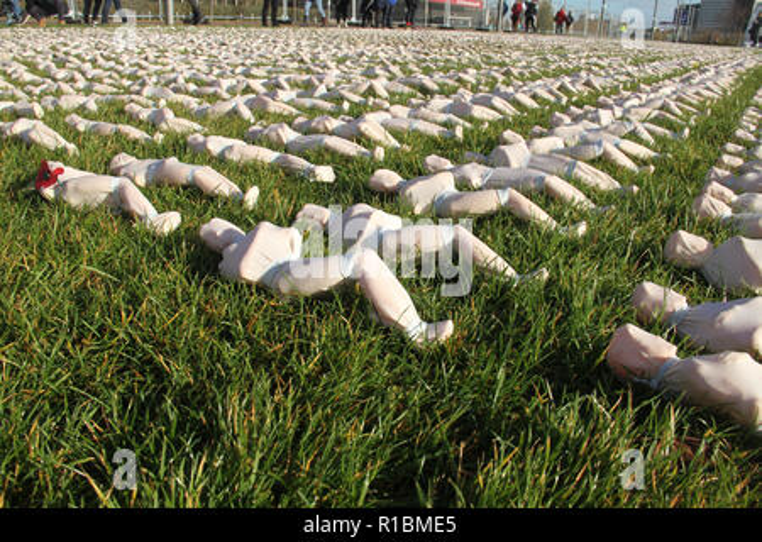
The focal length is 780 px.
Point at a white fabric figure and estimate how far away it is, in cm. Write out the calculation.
Position in the image: (408, 237)
Opposite edges: (298, 212), (546, 270)
Span in the image = sqrt((546 - 298)^2 + (270 - 212)^2) = 255 px
Physical span: about 28.0 cm
Depth = focal length * physical span / span in the image = 780 * 28.0 / 255 = 85.6 cm
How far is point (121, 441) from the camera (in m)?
0.624
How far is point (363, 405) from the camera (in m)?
0.676
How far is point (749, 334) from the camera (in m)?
0.717
